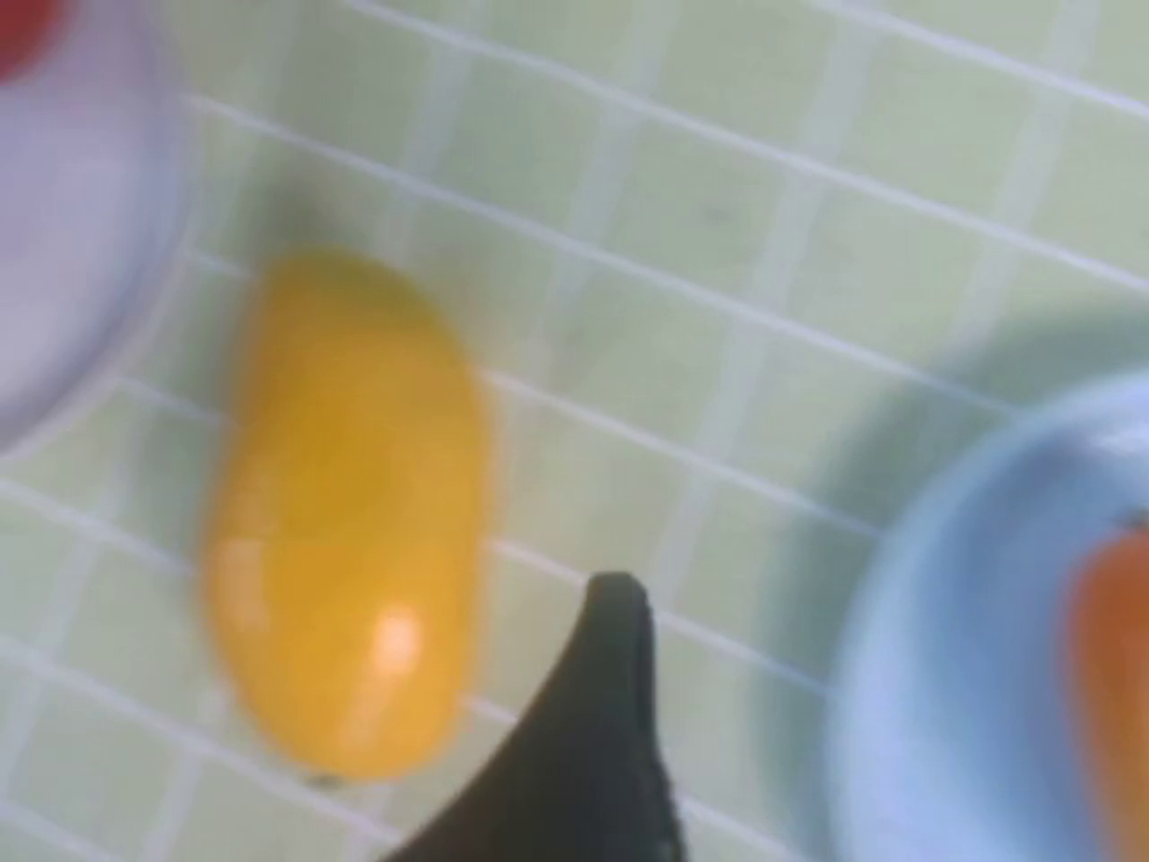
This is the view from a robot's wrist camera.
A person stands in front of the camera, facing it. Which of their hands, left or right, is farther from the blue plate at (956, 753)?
right

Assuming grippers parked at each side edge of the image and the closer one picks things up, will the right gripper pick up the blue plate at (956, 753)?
yes

